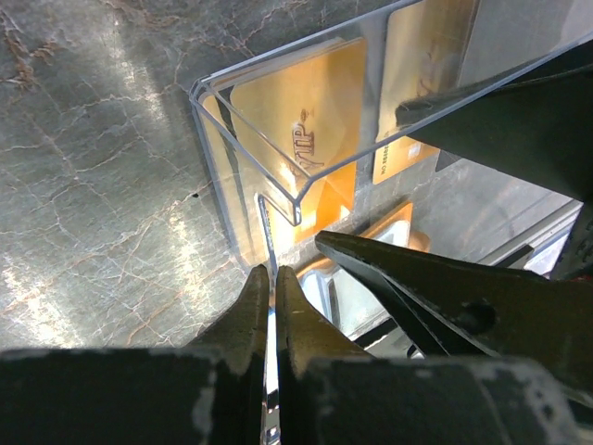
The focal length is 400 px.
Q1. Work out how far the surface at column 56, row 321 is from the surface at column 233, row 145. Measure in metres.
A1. 0.096 m

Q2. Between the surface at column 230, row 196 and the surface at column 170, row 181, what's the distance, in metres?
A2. 0.029 m

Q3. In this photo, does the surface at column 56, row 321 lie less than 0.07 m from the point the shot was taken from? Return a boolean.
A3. false

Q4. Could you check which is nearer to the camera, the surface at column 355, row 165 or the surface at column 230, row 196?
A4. the surface at column 230, row 196

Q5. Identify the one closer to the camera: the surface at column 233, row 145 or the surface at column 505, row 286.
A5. the surface at column 505, row 286

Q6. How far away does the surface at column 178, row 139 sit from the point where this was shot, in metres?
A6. 0.135 m

